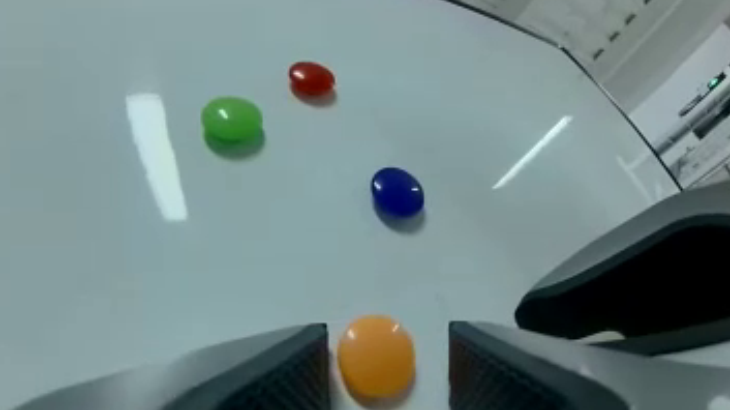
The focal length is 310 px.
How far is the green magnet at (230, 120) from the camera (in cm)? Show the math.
Real size ≈ 2.6 cm
Edge pixels: (203, 120), (261, 120)
Apparent size = 261 - 203 = 58 px
Depth = focal length · real size / apparent size = 310 · 2.6 / 58 = 13.9 cm
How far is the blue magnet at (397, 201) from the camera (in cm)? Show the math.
Real size ≈ 2.5 cm
Edge pixels: (397, 168), (397, 220)
Apparent size = 220 - 168 = 52 px
Depth = focal length · real size / apparent size = 310 · 2.5 / 52 = 14.9 cm
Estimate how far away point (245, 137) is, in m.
0.14
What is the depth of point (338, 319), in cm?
11.1
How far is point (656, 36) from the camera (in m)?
2.32
